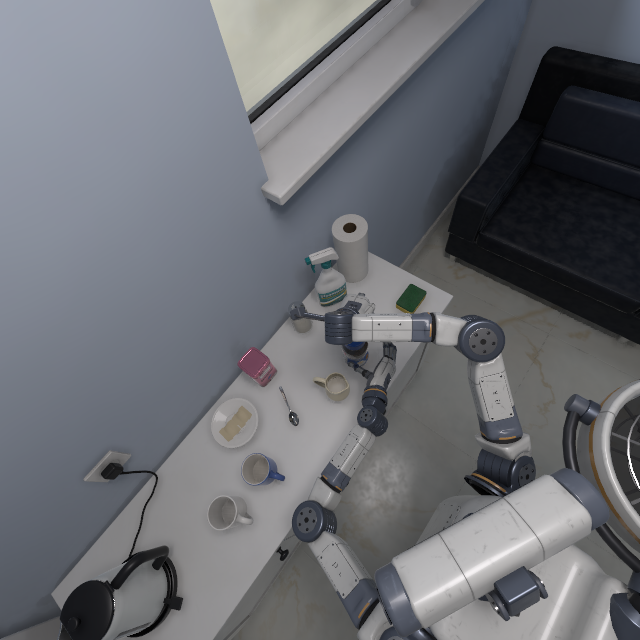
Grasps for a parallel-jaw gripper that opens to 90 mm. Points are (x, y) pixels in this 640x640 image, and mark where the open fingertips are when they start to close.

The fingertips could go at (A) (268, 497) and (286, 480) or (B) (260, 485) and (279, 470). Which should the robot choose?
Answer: B

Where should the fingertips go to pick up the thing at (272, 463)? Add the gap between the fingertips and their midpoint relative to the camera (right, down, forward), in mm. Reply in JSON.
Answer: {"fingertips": [[261, 487], [276, 461]], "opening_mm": 76, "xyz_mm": [-138, 418, 953]}

